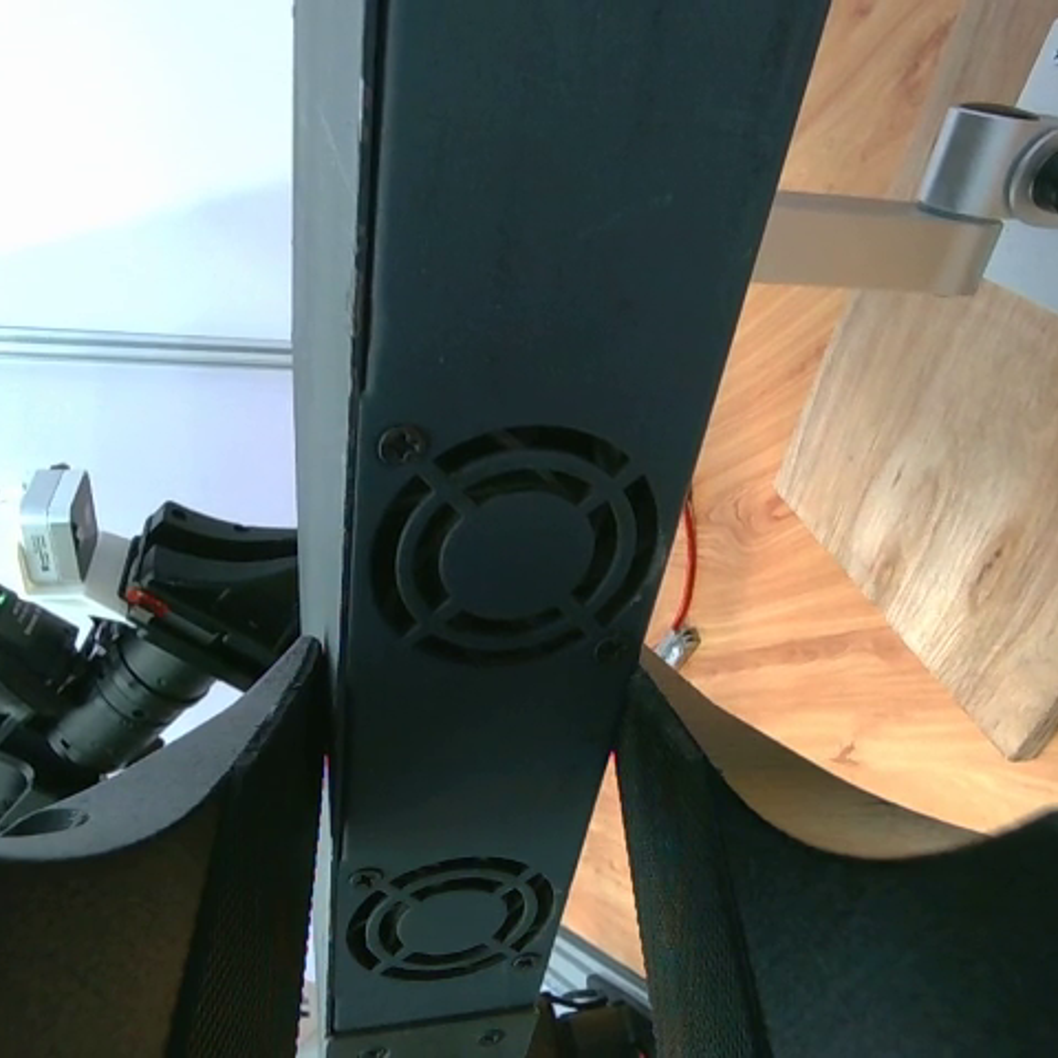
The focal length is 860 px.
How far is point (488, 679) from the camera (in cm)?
11.6
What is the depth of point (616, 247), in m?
0.09
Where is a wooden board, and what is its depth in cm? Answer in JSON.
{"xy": [995, 463], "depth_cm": 37.7}
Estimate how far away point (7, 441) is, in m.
1.03
